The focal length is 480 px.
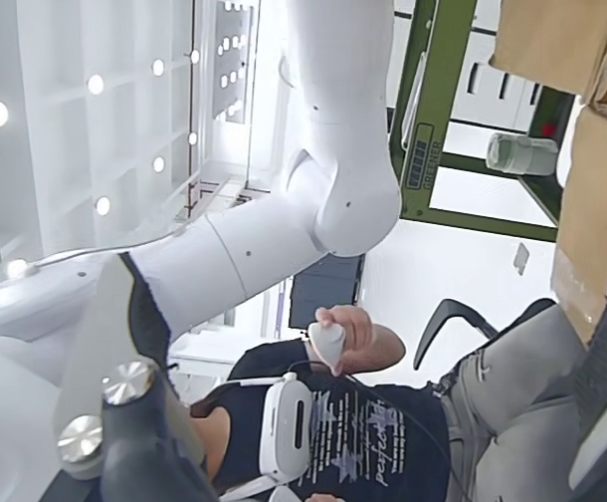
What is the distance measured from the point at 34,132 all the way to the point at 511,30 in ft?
18.78

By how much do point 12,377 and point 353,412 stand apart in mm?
626

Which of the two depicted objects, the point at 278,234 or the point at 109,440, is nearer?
the point at 109,440

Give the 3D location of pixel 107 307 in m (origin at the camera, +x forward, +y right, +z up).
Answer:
(0.109, -0.041, -0.012)

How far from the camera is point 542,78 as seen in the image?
0.895 ft

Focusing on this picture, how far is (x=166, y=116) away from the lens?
273.21 inches

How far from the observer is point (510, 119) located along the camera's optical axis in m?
1.74

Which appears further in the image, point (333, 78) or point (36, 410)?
point (333, 78)

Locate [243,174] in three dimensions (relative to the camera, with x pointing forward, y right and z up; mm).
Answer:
(7434, -945, 1157)

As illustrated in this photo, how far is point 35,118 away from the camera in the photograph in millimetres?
5136

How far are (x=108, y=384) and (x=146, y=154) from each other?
23.283ft

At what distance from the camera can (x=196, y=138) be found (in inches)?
294.70

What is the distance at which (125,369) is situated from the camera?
91 millimetres

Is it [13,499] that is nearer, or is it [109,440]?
[109,440]

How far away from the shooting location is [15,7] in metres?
4.66

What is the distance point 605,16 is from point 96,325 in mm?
267

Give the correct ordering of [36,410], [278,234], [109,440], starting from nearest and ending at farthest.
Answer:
[109,440] < [36,410] < [278,234]

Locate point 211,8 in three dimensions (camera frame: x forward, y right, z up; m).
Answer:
(6.912, -1.362, 3.471)

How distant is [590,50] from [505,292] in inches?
81.32

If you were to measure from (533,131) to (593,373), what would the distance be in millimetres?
1038

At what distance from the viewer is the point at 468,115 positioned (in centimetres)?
177.0

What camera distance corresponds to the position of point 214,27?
6992 mm

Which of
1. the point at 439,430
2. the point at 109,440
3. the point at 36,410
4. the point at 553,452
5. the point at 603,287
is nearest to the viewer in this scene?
the point at 109,440
